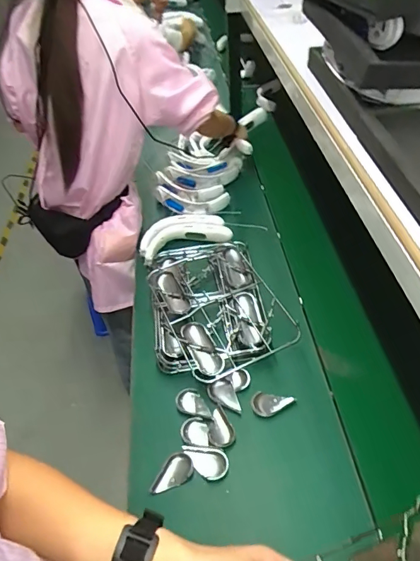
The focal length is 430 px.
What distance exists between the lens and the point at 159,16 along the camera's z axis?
2005 millimetres

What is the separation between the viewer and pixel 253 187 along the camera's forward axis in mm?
1323

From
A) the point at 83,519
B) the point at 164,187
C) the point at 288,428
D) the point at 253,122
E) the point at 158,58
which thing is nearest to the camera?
the point at 83,519

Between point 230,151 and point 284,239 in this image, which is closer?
point 230,151

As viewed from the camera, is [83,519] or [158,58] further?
[158,58]

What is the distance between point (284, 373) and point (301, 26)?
830 millimetres

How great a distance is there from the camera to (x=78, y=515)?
42.0 centimetres

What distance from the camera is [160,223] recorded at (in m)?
1.15

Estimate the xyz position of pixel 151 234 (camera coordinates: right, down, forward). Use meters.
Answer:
(-0.155, -0.120, 1.140)

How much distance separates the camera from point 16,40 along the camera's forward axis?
3.402 feet

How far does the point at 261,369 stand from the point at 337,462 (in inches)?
8.37

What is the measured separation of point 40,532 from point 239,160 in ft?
3.73

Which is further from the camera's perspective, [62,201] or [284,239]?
[284,239]

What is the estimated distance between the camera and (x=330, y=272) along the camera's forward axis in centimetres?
210.2

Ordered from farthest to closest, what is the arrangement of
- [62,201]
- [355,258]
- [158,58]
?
[355,258] > [62,201] > [158,58]

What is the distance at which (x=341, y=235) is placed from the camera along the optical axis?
1.93 meters

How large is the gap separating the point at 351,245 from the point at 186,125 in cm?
114.3

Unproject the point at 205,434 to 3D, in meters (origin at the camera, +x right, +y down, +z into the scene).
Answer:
(-0.007, 0.280, 0.787)

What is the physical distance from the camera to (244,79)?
6.024 feet

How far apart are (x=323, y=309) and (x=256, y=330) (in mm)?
1378

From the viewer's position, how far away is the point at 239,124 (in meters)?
1.35

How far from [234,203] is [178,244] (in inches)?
9.63

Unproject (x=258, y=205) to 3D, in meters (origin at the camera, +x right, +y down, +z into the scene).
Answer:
(0.140, -0.219, 1.261)
